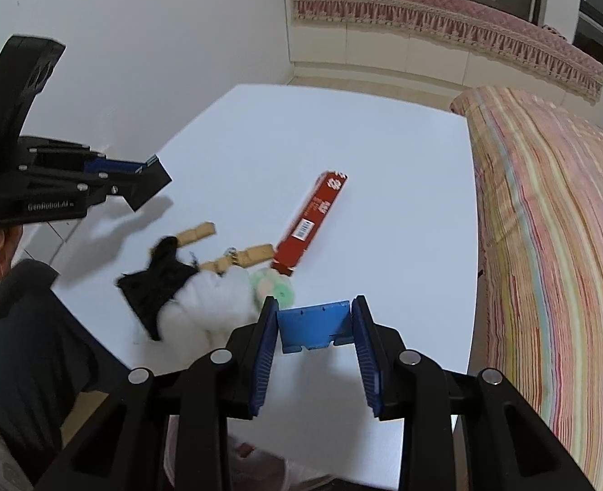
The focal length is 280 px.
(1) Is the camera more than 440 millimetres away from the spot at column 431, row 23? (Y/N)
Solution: Y
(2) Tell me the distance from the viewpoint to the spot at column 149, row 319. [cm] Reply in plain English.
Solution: Relative to the camera, the spot at column 149, row 319 sits at a depth of 15.5 centimetres.
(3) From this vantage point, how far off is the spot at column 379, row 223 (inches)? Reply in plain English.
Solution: The depth of the spot at column 379, row 223 is 8.1 inches.
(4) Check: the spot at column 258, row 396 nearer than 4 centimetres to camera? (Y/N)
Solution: N
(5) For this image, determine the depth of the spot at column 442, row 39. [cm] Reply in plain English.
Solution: From the lens, the spot at column 442, row 39 is about 98.7 centimetres away.
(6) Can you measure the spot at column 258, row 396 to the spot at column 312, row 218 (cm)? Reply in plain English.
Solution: Measured point to point, the spot at column 258, row 396 and the spot at column 312, row 218 are 14.1 centimetres apart.
